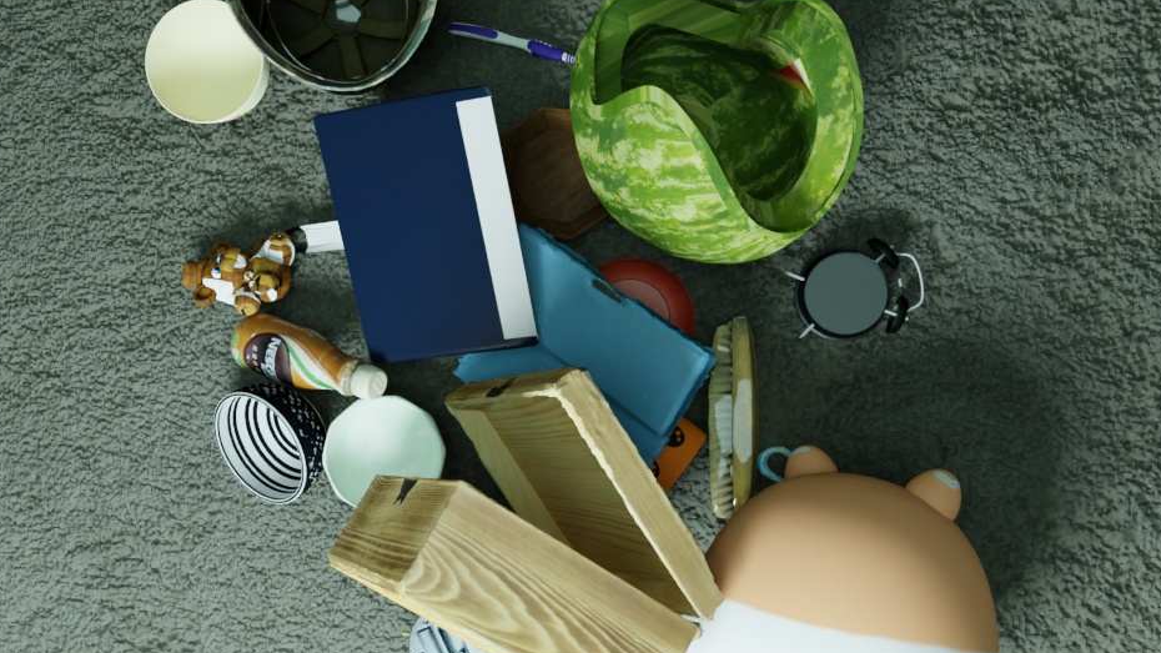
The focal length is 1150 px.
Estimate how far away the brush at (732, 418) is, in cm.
108.5
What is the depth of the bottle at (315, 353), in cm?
110.9
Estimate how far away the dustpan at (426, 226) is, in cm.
108.4
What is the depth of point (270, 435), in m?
1.10
